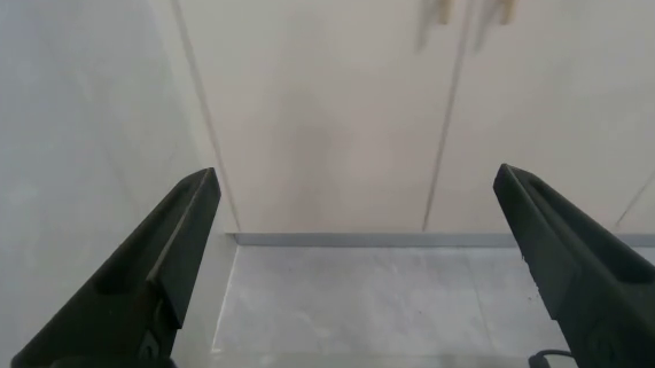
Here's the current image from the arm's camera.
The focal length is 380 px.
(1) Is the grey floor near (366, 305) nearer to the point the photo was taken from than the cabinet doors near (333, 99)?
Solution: No.
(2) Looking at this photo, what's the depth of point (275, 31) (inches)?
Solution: Maybe 21.1 in.
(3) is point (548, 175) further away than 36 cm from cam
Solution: Yes.
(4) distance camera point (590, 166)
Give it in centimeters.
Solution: Looks like 68.4 cm.
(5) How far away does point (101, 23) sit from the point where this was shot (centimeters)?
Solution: Roughly 46.7 cm from the viewpoint.
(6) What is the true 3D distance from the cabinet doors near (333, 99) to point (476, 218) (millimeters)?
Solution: 415 mm or so.
